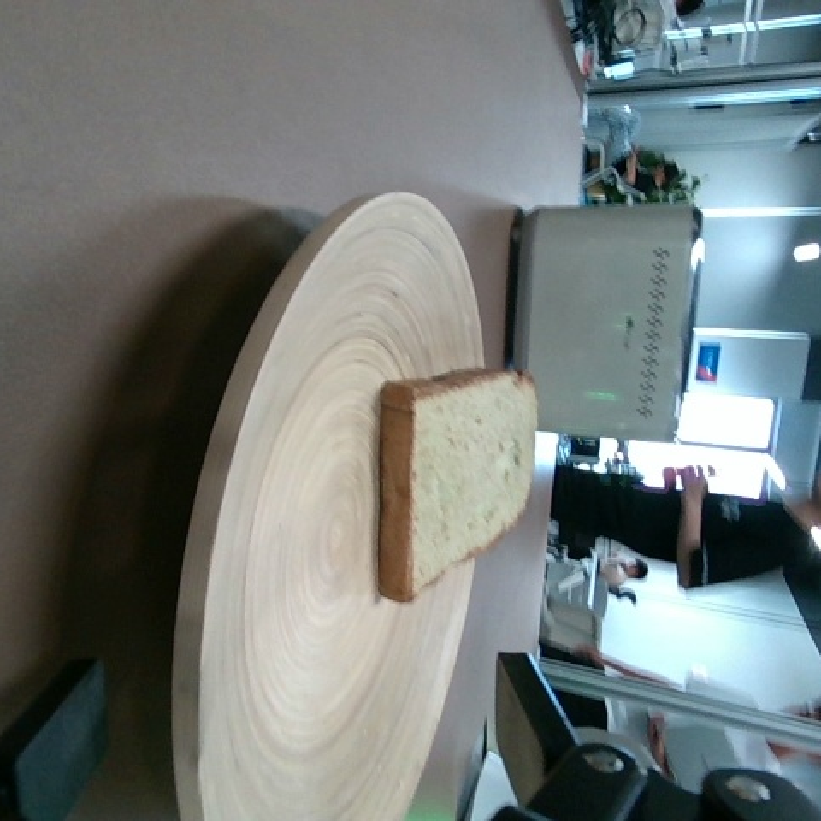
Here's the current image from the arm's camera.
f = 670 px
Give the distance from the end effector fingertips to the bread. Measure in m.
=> 0.202 metres
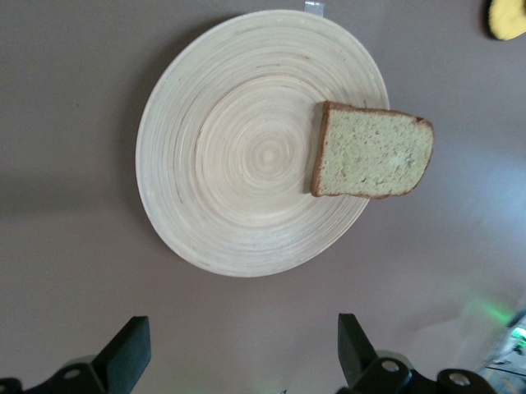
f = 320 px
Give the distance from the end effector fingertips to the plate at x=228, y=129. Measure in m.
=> 0.228 metres
